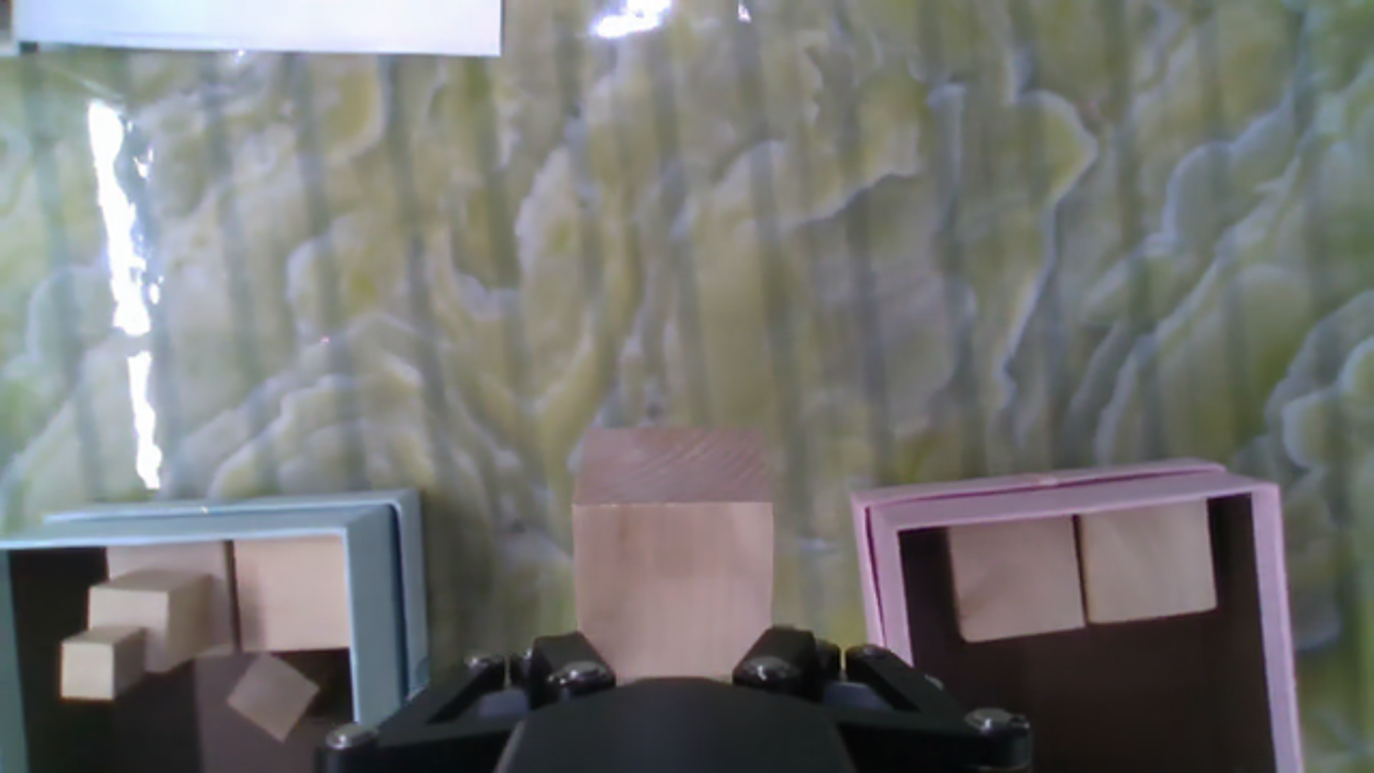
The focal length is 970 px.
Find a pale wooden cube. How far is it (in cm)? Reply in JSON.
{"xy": [1147, 544], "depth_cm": 37.9}
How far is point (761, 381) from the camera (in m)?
0.438
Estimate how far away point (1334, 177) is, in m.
0.428
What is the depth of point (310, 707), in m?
0.414
